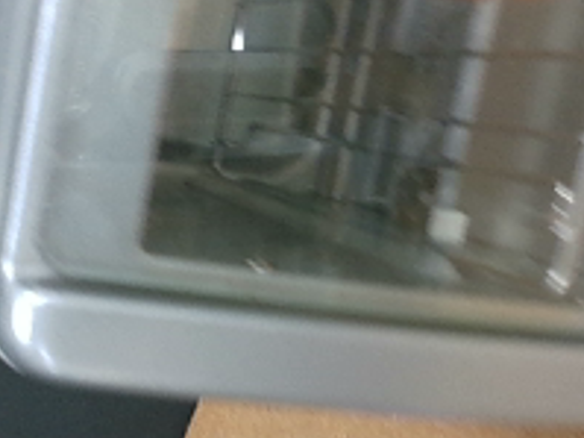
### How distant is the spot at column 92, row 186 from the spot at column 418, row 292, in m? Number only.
0.069

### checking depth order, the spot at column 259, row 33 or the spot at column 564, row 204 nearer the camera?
spot at column 564, row 204

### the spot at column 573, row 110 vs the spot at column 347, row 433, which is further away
spot at column 347, row 433

